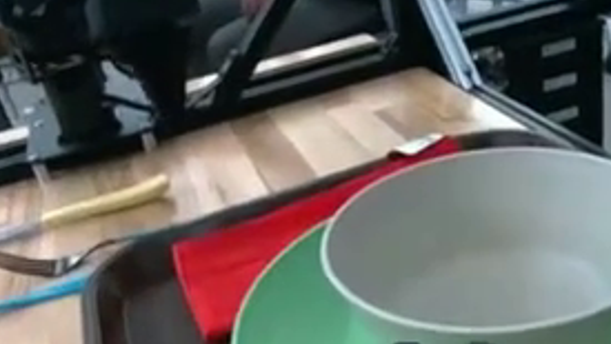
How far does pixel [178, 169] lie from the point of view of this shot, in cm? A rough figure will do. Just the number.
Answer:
71
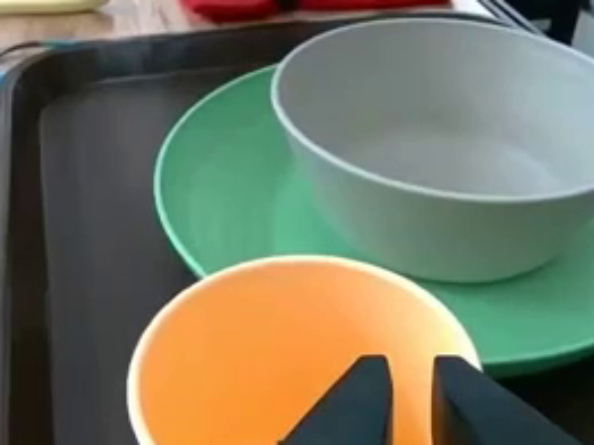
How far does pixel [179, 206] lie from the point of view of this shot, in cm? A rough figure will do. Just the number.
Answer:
34
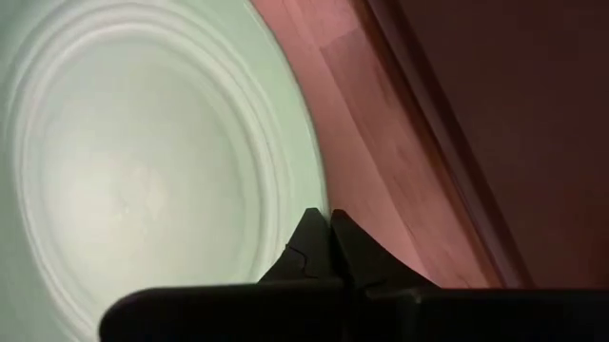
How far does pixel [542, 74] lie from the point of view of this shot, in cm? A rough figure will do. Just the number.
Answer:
17
